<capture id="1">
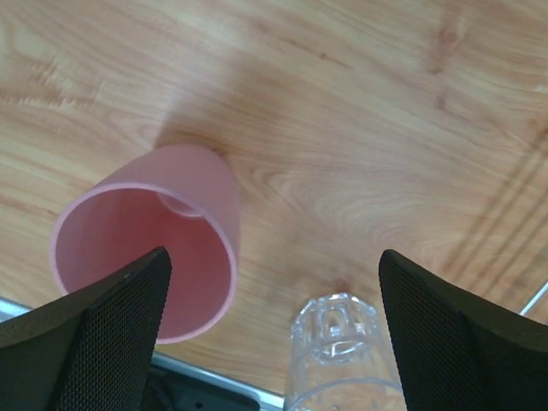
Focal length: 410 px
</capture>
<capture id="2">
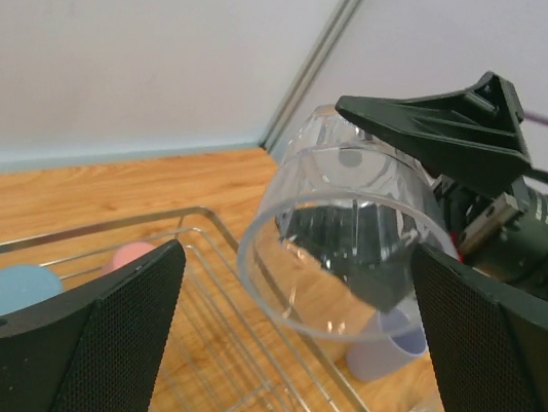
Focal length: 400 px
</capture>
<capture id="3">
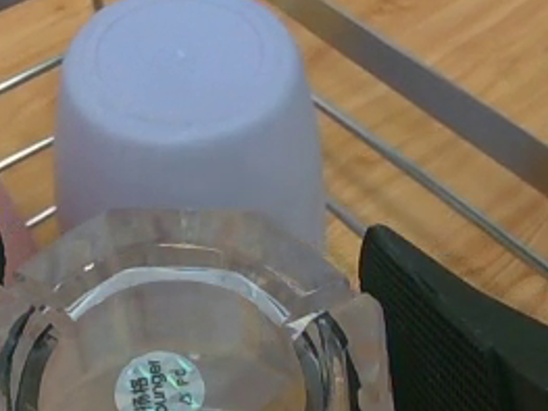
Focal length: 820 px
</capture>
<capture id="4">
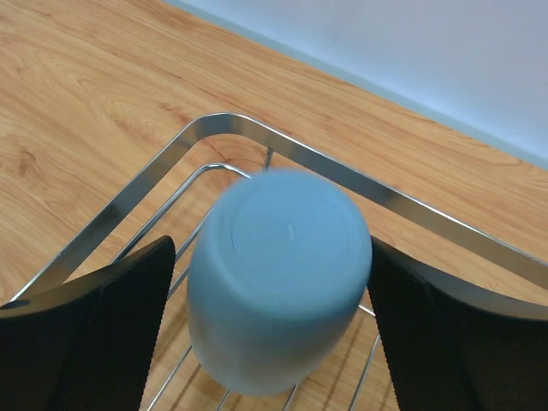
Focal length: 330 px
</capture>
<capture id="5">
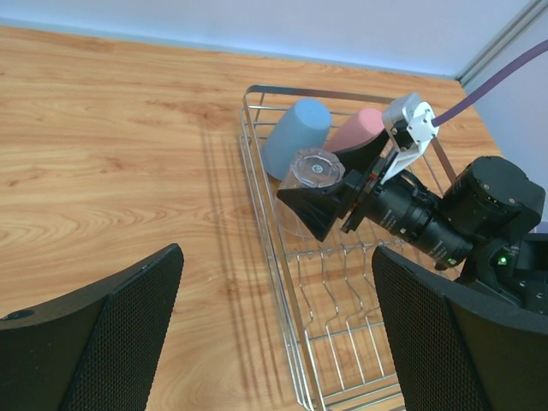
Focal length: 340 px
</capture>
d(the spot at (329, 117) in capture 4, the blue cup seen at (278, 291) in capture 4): 9.9 inches
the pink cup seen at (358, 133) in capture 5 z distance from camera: 17.7 inches
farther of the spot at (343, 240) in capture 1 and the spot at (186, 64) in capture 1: The spot at (343, 240) in capture 1
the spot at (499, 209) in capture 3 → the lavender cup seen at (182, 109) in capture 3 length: 7.7 inches
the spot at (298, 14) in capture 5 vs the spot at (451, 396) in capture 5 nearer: The spot at (451, 396) in capture 5
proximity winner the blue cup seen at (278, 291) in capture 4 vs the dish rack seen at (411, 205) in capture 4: The blue cup
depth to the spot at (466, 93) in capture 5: 35.6 inches
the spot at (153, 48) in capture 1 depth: 9.2 inches
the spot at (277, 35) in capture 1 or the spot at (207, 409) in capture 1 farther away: The spot at (207, 409) in capture 1
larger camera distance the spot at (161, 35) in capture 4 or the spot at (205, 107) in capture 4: The spot at (161, 35) in capture 4
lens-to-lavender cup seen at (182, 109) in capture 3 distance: 6.4 inches
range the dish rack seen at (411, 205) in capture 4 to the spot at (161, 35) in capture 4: 13.0 inches
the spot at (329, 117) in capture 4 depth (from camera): 12.3 inches
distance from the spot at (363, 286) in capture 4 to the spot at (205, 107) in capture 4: 9.9 inches
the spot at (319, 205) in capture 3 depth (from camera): 7.9 inches
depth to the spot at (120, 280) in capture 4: 3.9 inches
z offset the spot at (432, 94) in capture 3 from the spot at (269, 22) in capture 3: 1.2 inches
